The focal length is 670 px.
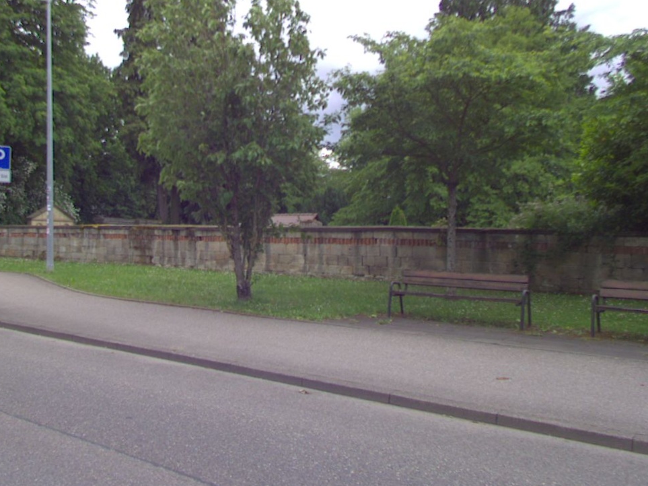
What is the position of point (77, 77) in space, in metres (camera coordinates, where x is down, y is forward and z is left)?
(-7.44, 29.51, 11.39)

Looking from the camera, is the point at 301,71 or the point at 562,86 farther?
the point at 562,86

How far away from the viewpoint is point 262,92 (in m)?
11.5

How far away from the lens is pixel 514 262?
51.4 feet

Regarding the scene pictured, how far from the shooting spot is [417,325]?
10.9 m

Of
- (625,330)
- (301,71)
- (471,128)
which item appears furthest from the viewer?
(471,128)

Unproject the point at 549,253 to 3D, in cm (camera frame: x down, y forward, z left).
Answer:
(19, 1526, -470)

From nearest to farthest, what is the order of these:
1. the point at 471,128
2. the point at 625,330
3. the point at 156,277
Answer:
1. the point at 625,330
2. the point at 471,128
3. the point at 156,277

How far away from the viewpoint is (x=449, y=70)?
38.1ft

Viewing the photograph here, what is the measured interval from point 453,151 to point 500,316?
4.37 meters

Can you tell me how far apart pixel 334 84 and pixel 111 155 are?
140 feet

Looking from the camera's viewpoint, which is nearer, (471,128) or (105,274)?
(471,128)

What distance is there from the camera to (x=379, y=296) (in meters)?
14.5

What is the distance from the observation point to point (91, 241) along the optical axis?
73.2 ft

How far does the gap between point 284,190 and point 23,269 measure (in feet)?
39.6

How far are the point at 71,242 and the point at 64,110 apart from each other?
27.0 ft

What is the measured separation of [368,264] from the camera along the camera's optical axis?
57.1 feet

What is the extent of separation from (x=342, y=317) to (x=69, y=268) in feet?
42.6

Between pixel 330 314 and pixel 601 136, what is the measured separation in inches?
288

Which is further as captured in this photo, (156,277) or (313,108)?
(156,277)

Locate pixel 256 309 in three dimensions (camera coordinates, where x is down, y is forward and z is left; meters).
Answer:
(1.14, 11.93, 1.20)

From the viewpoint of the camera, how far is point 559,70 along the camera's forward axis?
1394cm

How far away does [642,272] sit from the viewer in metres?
14.6
